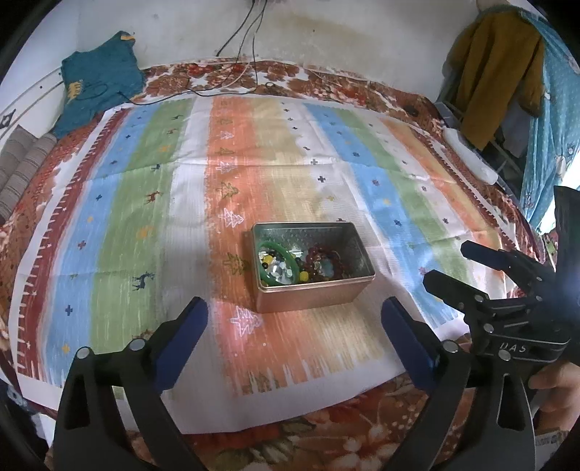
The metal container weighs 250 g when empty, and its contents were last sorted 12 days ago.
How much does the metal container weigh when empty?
250 g
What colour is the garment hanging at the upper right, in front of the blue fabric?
It is brown.
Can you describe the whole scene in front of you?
An open, rectangular metal container with green, yellow and dark reddish items inside sits on a cloth with pastel stripes and small printed motifs. A reddish-brown floral fabric shows around the edges, with a teal cloth at the upper left and clothing hanging at the upper right. Black gripper fingers are visible in the foreground, and part of a person's hand is at the right edge.
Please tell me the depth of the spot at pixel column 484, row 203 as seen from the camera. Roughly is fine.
approximately 64 cm
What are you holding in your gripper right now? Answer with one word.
Nothing
